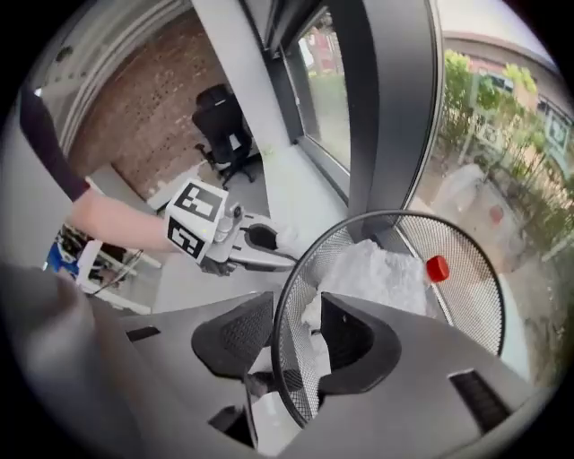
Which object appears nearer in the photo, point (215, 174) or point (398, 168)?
point (398, 168)

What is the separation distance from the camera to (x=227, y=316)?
0.210 feet

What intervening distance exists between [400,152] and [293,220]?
0.38 metres

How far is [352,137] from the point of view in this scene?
192 mm

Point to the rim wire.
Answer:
(280, 333)

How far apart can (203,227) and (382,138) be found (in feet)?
0.84

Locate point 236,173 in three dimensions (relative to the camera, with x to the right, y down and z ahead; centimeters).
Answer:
(-65.2, -66.9, 150.4)

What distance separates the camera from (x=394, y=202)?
247 millimetres

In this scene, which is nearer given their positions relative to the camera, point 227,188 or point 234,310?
point 234,310

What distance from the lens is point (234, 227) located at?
193 millimetres

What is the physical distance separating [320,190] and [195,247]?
505 millimetres

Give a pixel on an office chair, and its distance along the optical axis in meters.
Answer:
(225,125), 0.914 meters

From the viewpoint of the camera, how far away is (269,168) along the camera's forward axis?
751 mm

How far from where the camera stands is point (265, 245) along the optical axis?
24.9 cm

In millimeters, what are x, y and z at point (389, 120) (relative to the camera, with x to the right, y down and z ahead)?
(127, -139, 122)

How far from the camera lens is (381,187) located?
0.21 m

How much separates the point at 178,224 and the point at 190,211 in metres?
0.02

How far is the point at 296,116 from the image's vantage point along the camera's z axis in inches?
27.49

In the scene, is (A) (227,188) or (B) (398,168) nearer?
(B) (398,168)
